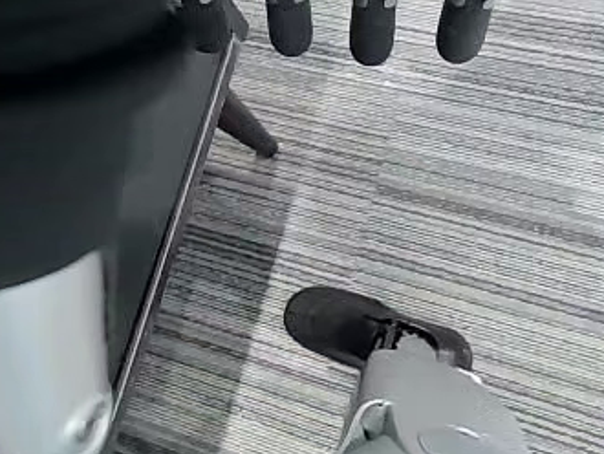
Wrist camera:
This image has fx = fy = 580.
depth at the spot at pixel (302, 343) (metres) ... 0.575
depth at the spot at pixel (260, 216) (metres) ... 0.617
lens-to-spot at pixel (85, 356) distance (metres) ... 0.085
